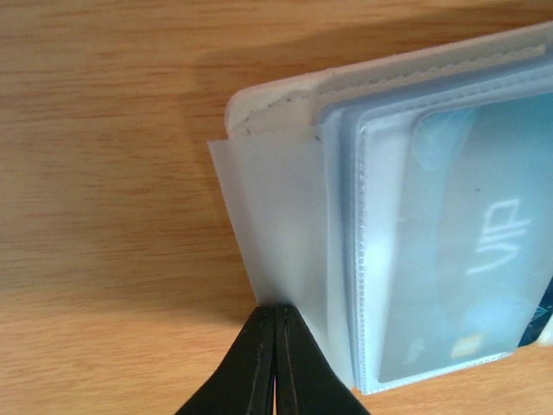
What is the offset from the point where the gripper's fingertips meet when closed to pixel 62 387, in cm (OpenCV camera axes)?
(-6.5, 2.1, 0.6)

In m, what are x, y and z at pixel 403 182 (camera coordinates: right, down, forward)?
(0.025, -0.004, 0.065)

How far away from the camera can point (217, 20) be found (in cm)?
5.4

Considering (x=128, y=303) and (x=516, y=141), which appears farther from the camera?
(x=128, y=303)

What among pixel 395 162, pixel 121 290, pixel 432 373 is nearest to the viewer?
pixel 395 162

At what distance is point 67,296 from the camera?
8.2 cm

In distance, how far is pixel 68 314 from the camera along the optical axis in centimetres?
8.5

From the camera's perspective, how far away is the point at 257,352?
0.068 m

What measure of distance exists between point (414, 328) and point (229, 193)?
0.201ft

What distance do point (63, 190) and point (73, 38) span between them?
0.029 meters

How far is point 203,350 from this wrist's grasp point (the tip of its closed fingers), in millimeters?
25

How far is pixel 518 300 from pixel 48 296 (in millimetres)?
121

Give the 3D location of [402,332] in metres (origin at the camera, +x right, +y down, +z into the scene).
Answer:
(0.034, 0.034, 0.090)

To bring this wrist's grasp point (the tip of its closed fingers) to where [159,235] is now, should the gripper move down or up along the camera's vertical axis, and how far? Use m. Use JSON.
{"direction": "up", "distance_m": 0.027}

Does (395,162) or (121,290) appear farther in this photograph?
(121,290)

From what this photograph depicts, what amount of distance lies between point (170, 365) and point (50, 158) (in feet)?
0.235

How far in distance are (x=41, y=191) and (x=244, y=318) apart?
6.0 centimetres

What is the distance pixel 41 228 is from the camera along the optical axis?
0.230ft

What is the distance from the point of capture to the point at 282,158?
6.5cm

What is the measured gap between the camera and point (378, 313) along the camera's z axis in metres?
0.085

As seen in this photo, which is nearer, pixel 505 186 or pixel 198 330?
pixel 505 186

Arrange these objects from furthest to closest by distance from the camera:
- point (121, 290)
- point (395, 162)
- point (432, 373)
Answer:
point (432, 373)
point (121, 290)
point (395, 162)

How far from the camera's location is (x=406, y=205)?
0.068m

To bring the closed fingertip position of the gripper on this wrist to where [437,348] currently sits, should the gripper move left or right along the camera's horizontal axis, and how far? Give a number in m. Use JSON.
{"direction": "right", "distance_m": 0.046}

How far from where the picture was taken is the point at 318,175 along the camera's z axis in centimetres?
6.7

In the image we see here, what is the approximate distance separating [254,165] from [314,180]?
0.012 meters

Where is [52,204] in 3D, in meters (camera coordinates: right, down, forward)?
(-0.045, 0.000, 0.067)
